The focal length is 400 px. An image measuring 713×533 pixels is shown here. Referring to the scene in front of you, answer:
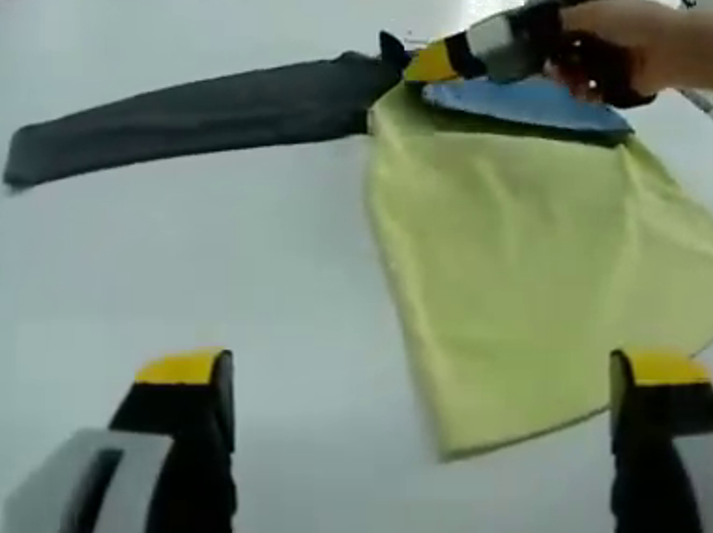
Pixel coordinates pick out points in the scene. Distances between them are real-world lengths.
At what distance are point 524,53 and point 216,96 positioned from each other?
259 millimetres

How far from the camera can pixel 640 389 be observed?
80 millimetres

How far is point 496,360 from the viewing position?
18.5 cm

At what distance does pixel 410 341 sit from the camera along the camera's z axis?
0.625 ft

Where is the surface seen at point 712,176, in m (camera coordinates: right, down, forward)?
(0.479, -0.098, 0.364)

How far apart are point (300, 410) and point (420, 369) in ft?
0.192

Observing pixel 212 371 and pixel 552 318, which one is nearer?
pixel 212 371

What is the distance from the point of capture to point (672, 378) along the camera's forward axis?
0.260ft

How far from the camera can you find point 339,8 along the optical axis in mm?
554

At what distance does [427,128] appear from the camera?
311 mm

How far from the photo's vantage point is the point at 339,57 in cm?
39.1

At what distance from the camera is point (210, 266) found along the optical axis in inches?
8.04

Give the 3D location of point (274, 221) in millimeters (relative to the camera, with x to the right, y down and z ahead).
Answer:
(-49, -25, 231)

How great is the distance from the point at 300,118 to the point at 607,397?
0.949 ft

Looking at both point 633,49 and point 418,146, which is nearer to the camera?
point 633,49

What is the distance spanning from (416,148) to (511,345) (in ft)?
0.555

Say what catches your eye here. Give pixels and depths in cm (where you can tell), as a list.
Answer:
- tabletop (32, 294)
- shirt (545, 242): 24.2 cm
- dark sleeve (188, 116): 28.7 cm

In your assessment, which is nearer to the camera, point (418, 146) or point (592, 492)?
point (592, 492)
